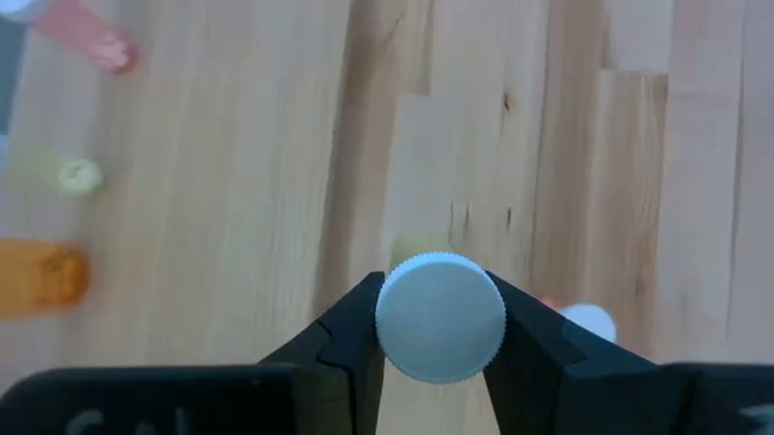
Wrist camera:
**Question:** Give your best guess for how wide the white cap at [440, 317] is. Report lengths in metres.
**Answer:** 0.026m wide.

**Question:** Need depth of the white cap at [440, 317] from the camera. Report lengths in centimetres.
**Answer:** I'd say 7.9cm.

